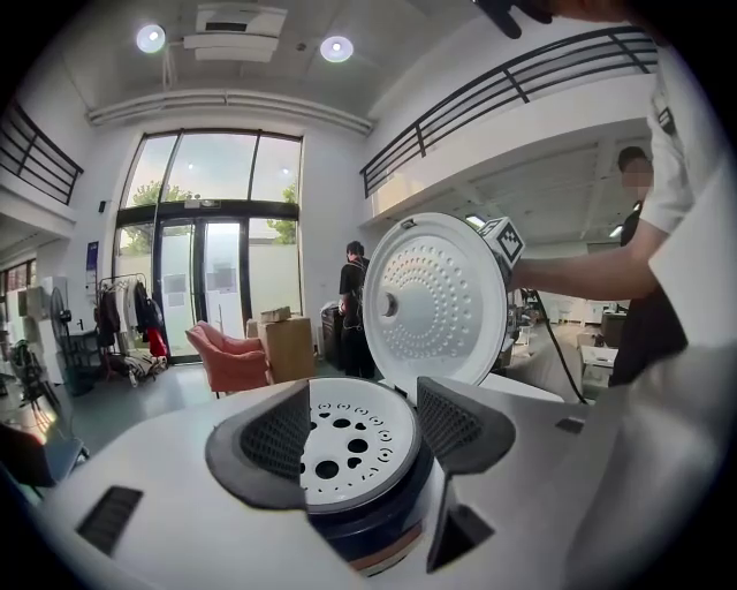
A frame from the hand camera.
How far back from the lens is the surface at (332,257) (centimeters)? 326.6 cm
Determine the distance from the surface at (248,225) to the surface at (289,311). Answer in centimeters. 204.5 cm
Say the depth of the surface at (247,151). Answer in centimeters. 247.8 cm
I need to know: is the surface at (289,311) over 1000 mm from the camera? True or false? True
